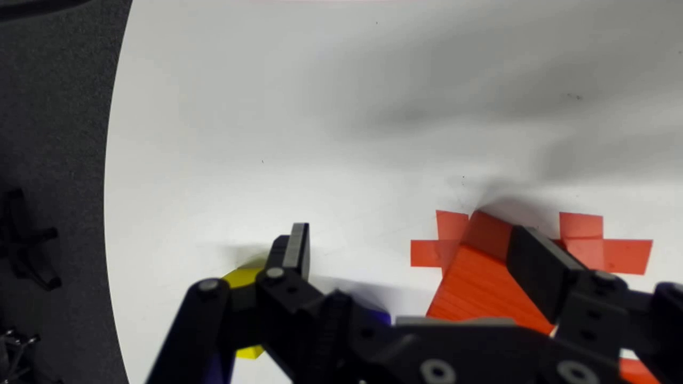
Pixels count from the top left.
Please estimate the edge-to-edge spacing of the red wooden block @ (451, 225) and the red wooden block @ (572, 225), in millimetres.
46 millimetres
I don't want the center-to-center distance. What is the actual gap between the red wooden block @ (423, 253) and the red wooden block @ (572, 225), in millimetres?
66 millimetres
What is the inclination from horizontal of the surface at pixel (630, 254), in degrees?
0°
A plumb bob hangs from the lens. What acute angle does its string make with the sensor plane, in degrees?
59°
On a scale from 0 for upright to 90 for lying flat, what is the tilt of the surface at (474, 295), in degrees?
81°
